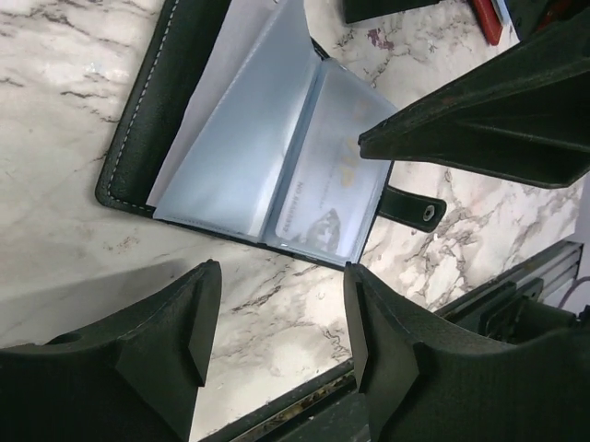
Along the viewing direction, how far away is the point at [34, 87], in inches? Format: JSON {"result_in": 4}
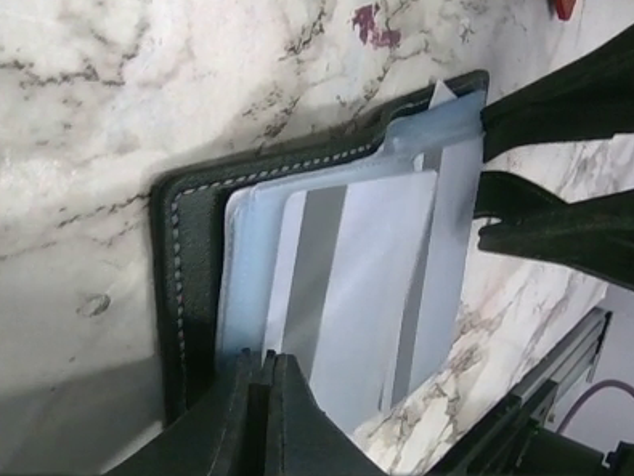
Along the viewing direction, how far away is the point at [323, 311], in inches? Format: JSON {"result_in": 6}
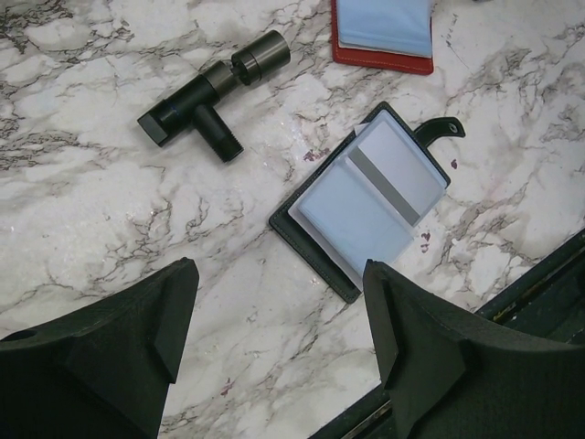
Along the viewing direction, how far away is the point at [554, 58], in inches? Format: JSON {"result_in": 16}
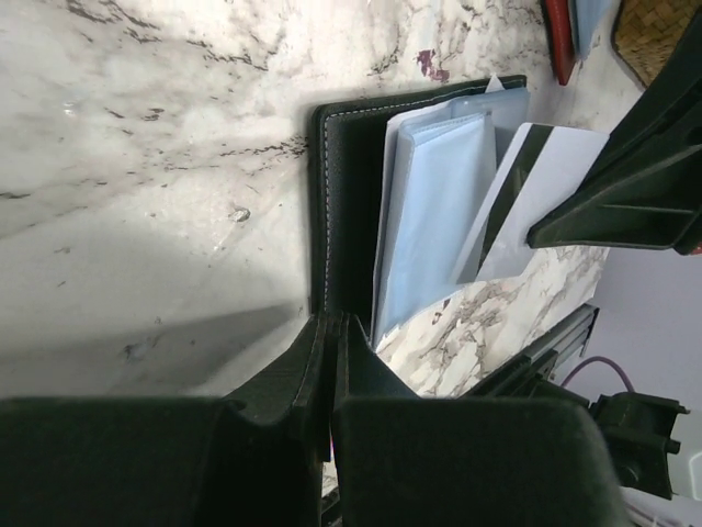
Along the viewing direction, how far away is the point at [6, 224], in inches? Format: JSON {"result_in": 3}
